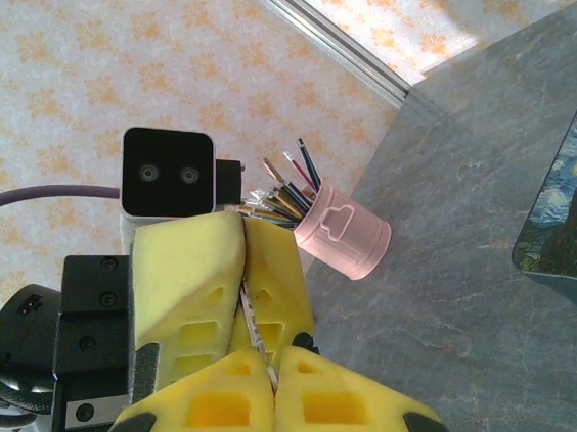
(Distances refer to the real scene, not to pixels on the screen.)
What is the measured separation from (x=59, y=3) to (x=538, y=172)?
2.457ft

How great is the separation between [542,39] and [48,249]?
2.520 ft

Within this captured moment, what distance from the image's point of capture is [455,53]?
26.18 inches

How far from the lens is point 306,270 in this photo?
0.721 metres

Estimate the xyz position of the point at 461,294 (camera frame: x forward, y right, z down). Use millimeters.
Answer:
(356, 153, 70)

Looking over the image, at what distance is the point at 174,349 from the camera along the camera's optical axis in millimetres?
102

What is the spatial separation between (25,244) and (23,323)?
1.751 feet

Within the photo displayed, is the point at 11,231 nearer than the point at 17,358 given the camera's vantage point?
No

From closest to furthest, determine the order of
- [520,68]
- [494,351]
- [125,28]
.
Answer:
1. [494,351]
2. [520,68]
3. [125,28]

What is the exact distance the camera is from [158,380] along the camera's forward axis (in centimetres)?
10.6

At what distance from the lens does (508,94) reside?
18.33 inches

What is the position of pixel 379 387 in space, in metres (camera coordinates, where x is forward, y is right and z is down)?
(0.072, 0.016, 0.031)

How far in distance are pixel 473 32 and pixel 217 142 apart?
0.451 meters

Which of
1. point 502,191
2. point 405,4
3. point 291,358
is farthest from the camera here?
point 405,4

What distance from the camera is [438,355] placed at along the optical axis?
0.340 metres

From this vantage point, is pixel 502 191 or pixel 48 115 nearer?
pixel 502 191

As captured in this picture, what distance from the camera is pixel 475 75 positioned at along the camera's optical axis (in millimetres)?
563

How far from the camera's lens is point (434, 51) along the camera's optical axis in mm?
691

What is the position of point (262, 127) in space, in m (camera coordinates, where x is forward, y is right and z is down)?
(0.754, -0.050, -0.168)

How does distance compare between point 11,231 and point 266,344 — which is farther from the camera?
point 11,231

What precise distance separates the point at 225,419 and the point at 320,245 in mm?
425

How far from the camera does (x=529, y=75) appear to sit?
1.482ft

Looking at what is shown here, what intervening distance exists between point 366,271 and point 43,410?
1.251 feet
